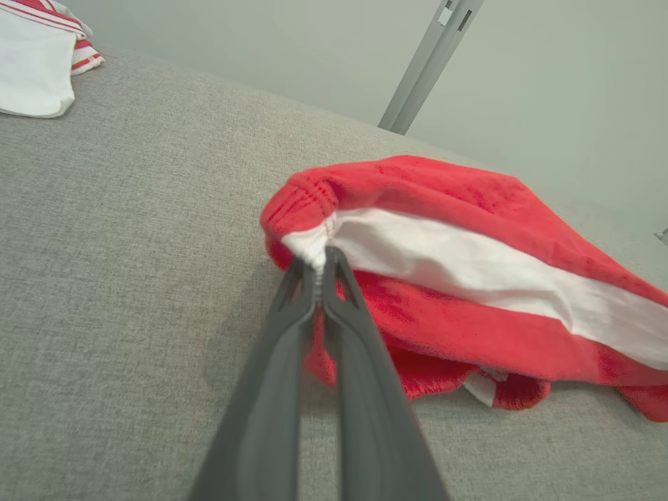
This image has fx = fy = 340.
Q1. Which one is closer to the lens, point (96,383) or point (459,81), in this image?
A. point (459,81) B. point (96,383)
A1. B

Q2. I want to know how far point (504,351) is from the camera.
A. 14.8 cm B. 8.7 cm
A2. A

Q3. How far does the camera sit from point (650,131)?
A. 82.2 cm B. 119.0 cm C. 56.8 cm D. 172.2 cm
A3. A

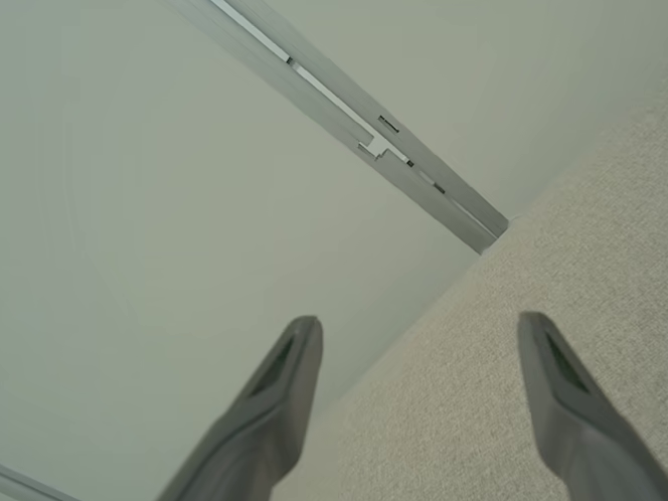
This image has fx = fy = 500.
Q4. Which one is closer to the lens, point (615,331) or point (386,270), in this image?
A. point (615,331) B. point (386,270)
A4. A

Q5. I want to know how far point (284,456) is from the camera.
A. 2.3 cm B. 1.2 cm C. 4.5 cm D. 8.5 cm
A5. D

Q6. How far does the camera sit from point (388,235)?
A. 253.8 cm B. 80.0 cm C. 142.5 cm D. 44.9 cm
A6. B

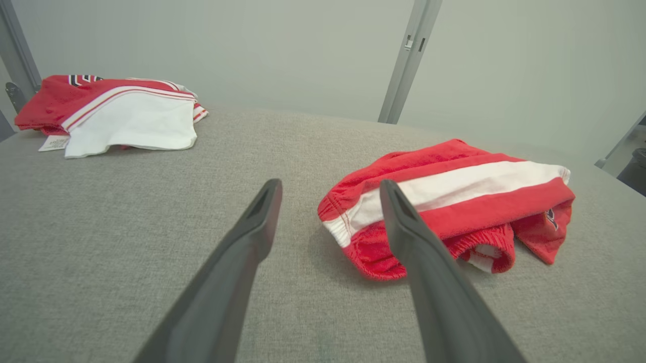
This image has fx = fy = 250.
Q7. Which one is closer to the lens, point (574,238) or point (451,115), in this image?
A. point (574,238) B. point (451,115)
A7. A

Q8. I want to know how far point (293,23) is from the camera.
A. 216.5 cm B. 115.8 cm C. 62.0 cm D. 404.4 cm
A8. C

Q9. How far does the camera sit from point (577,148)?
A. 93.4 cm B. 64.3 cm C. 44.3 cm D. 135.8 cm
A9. A

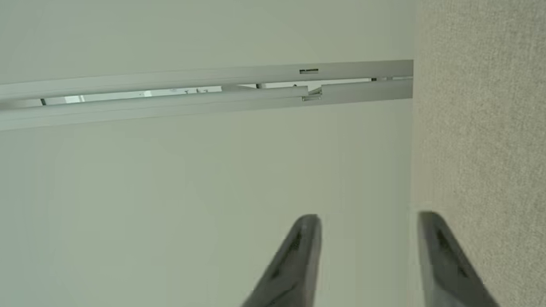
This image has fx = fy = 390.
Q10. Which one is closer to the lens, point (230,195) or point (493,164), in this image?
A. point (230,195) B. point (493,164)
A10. B

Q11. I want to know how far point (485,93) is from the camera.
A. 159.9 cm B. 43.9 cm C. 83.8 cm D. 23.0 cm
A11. D

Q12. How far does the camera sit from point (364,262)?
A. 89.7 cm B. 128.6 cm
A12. A

